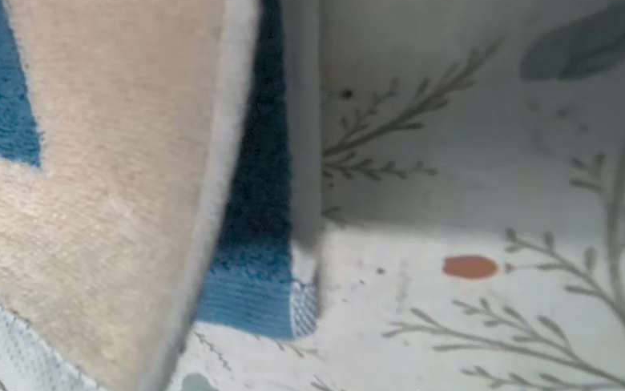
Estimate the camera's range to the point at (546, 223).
Roughly 0.111 meters.
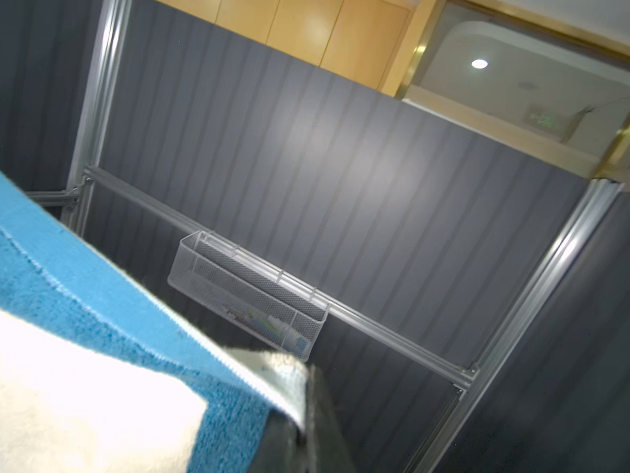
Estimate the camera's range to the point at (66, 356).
Roughly 0.115 meters.
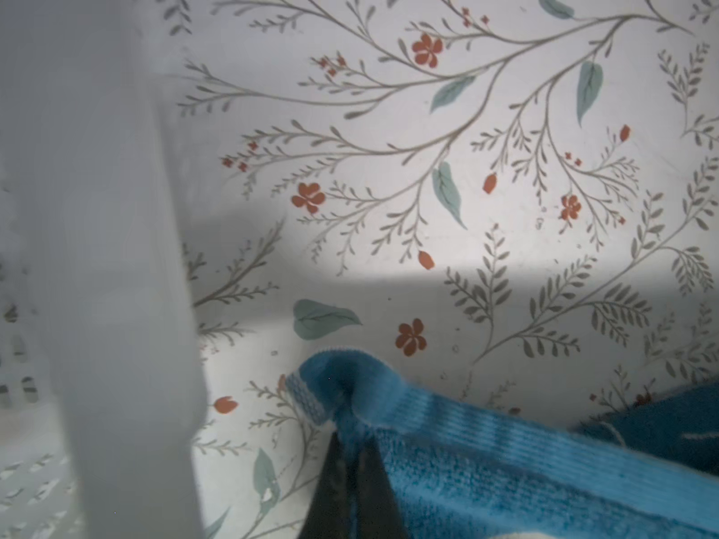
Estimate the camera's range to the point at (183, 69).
Roughly 0.130 meters.
